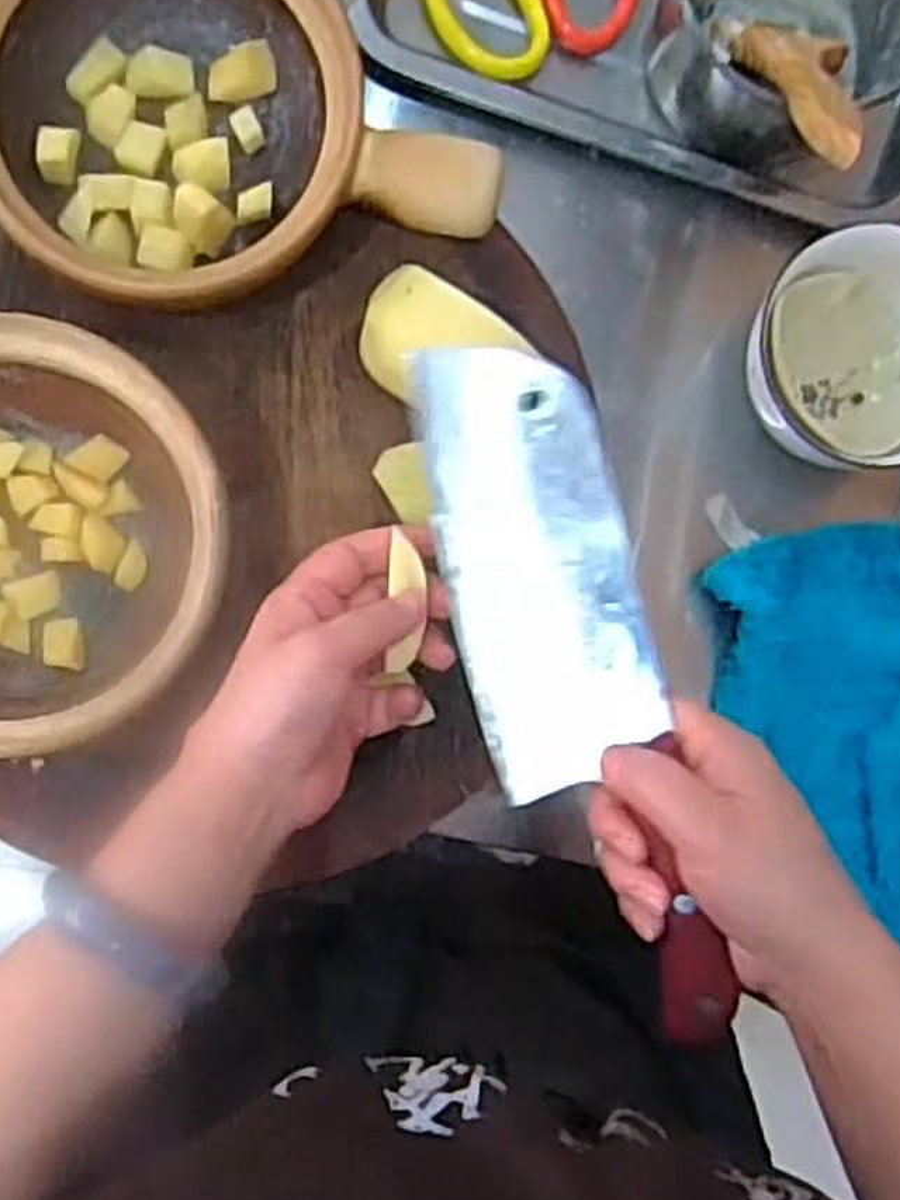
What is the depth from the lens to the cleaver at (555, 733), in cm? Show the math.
Edges: (502, 348), (673, 1039)
Actual span across the line of sight ≈ 27.5 cm
Apparent span = sqrt((673 - 502)^2 + (1039 - 348)^2) = 712 px
Focal length ≈ 1090 px
Depth = focal length * actual span / apparent span = 1090 * 27.5 / 712 = 42.1 cm
